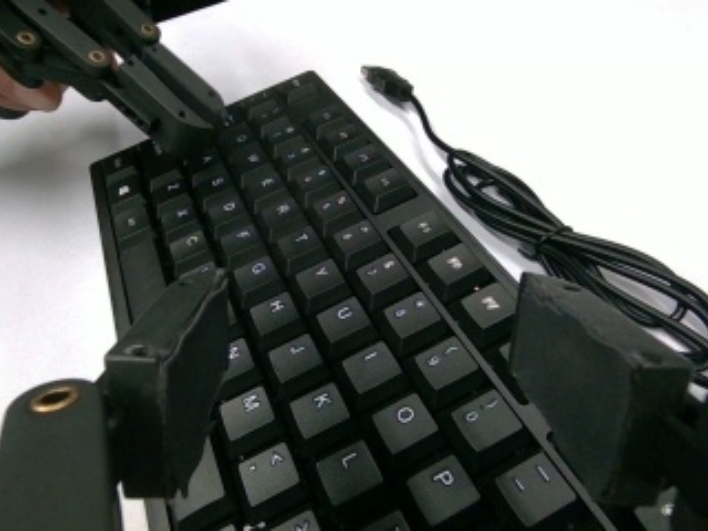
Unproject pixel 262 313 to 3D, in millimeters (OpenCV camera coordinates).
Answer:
(-31, 16, 158)

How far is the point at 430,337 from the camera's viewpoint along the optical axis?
146 millimetres

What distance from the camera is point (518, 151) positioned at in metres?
0.223

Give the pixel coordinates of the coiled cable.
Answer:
[565,248]

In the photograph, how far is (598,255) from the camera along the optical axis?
170 millimetres

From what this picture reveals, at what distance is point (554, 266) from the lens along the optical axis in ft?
0.572

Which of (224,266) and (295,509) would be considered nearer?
(295,509)

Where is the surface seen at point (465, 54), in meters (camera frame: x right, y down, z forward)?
(0.064, -0.121, 0.280)

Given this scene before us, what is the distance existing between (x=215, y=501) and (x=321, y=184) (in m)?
0.120

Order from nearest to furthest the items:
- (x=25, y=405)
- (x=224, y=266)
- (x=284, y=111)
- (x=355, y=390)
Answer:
(x=25, y=405) → (x=355, y=390) → (x=224, y=266) → (x=284, y=111)

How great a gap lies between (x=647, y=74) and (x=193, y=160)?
0.740ft

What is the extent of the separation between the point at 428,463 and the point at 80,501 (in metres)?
0.093

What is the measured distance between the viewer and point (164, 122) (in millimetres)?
188

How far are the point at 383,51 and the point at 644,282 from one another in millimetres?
204

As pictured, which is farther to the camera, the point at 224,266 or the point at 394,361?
the point at 224,266

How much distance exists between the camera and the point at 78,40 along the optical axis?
0.176m

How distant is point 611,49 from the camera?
0.864 feet

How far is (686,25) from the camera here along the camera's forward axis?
0.269 meters
